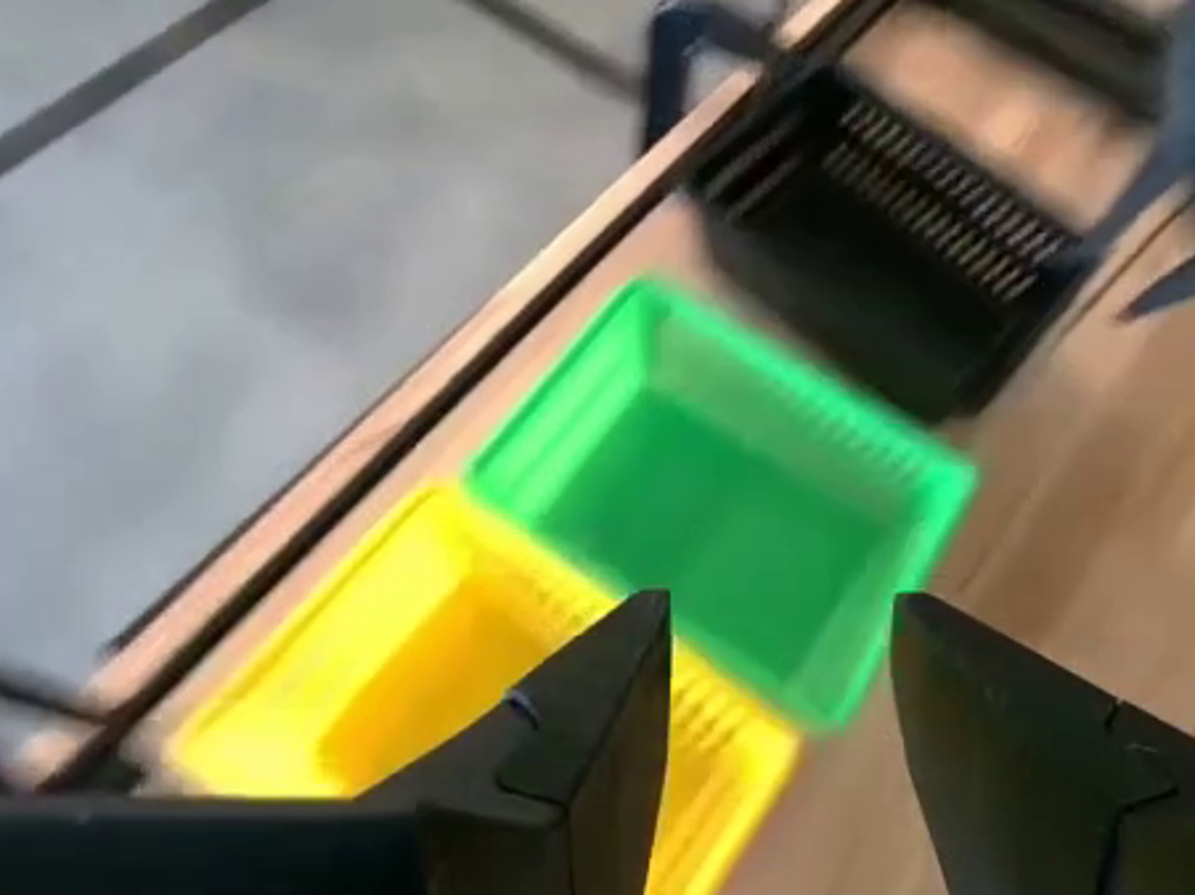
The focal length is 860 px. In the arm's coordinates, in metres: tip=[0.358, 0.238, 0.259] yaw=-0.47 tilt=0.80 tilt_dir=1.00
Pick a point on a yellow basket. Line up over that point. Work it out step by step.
Yellow basket: at (451, 605)
Where the gripper would land: (685, 808)
Offset right in the image ≈ -0.091 m
Offset up in the image ≈ 0.069 m
Image right, in the arm's axes = (cos(yaw), sin(yaw)) = (cos(-0.47), sin(-0.47)) = (0.892, -0.453)
Image up, in the arm's axes = (-sin(yaw), cos(yaw)) = (0.453, 0.892)
Move = offset right * image right + offset up * image up = -0.091 * (0.892, -0.453) + 0.069 * (0.453, 0.892) = (-0.050, 0.103) m
New position = tip + move = (0.358, 0.238) + (-0.050, 0.103) = (0.308, 0.341) m
Length of the move = sqrt((-0.050)^2 + 0.103^2) = 0.114 m
Already lined up (within 0.02 m)? 0.114 >= 0.02, so no
